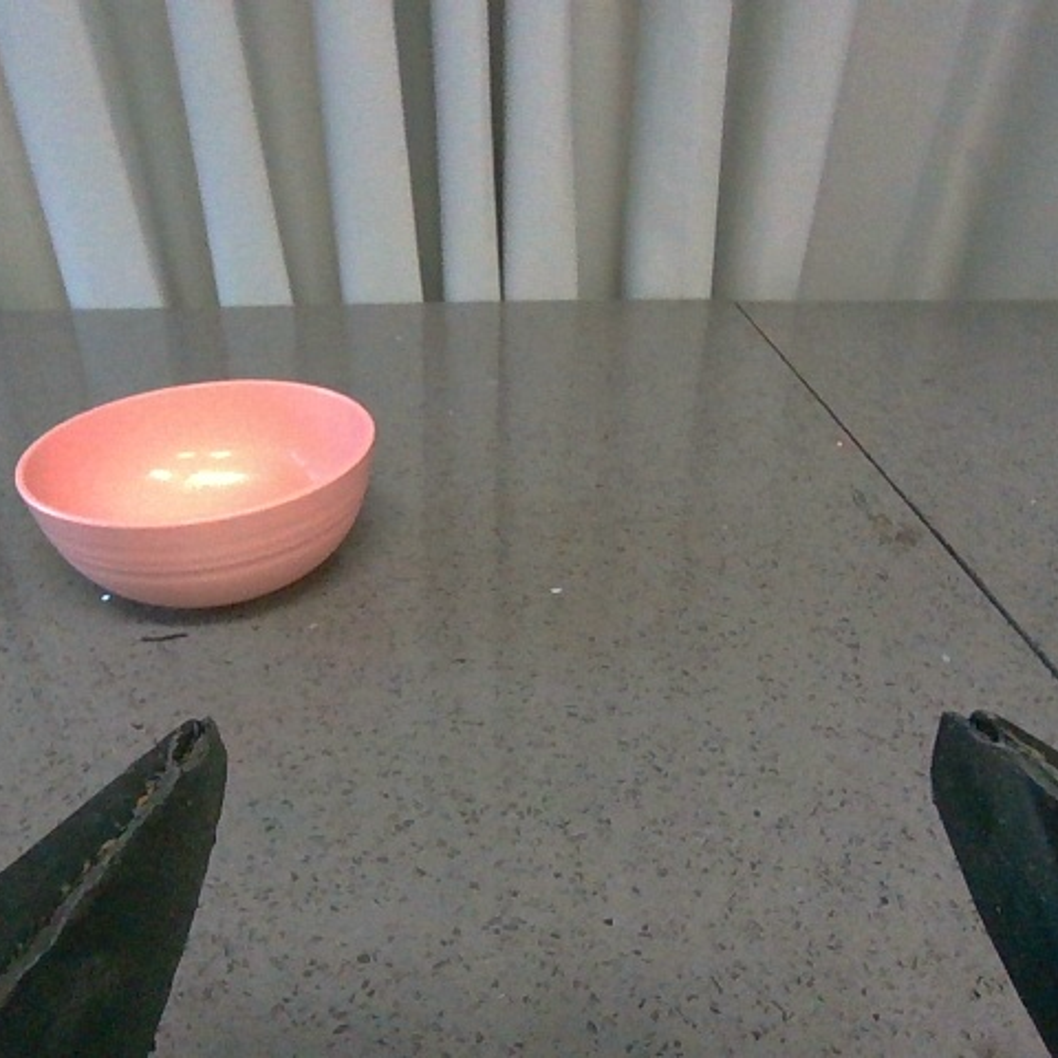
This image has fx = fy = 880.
**What's the grasp width for the bowl at (203, 494)?**
About 11.9 cm.

